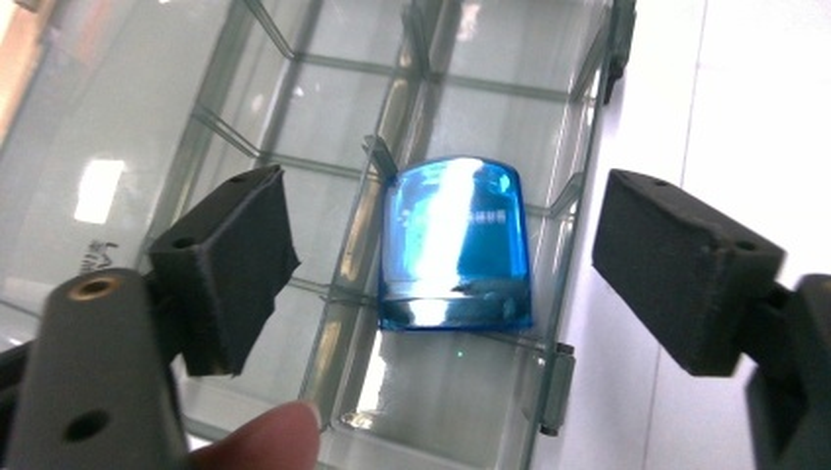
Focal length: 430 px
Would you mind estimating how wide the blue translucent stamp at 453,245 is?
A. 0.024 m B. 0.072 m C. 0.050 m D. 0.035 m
C
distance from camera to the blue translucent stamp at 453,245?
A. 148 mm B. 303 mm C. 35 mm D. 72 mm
A
